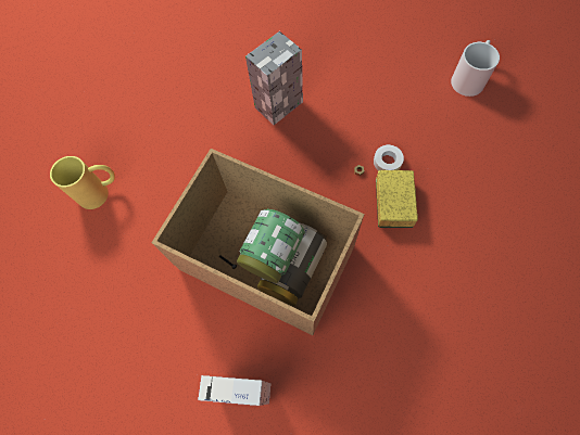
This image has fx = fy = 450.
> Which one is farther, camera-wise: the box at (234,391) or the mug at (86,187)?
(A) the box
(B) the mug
(B) the mug
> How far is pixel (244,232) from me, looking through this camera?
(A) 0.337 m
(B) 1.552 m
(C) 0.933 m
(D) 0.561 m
(C) 0.933 m
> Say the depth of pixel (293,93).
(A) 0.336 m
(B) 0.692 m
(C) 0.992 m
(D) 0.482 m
(C) 0.992 m
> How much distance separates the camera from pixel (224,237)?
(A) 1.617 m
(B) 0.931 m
(B) 0.931 m
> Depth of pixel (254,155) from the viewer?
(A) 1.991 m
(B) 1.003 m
(B) 1.003 m
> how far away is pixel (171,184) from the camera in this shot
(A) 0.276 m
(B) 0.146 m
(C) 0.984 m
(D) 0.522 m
(C) 0.984 m
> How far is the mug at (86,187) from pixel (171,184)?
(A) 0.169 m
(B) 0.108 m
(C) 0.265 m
(A) 0.169 m
